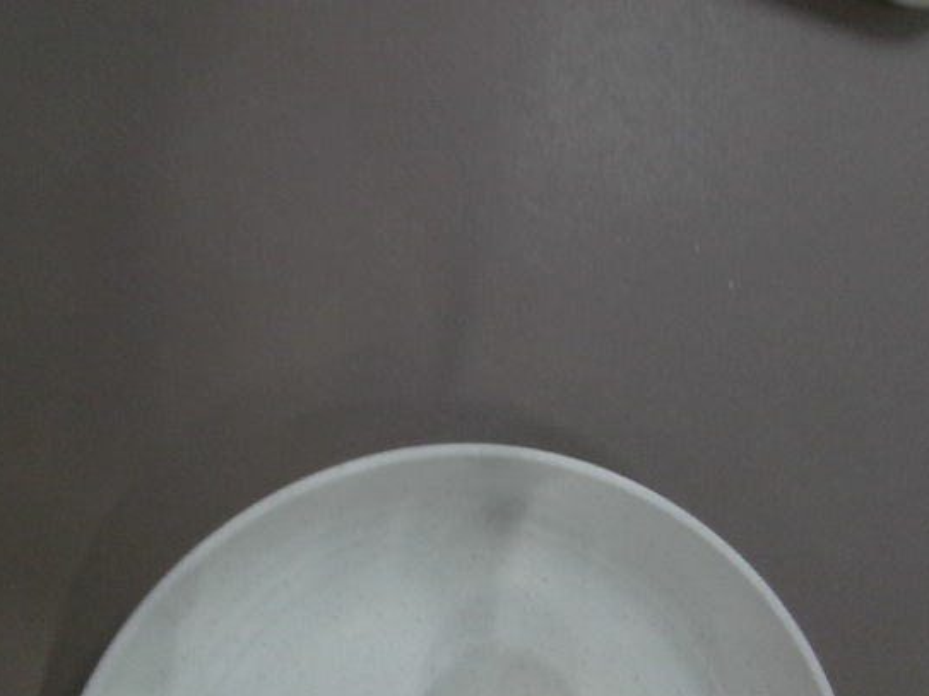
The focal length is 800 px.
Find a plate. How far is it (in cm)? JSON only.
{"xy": [418, 594], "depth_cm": 21.1}
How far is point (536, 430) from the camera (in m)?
0.23
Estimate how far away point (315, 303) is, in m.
0.22
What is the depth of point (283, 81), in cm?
22.6
